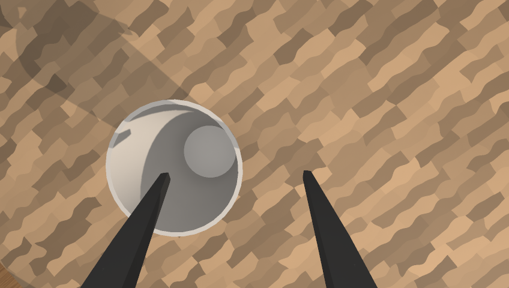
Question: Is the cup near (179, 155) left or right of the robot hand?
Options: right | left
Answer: left

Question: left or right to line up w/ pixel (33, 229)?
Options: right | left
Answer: left

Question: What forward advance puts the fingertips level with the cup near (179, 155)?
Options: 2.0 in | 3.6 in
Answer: 3.6 in

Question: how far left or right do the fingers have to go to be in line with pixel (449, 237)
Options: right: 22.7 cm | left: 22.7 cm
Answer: right: 22.7 cm

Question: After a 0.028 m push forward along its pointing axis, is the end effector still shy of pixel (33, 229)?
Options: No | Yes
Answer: Yes

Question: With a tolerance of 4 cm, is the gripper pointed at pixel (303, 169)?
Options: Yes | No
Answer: No

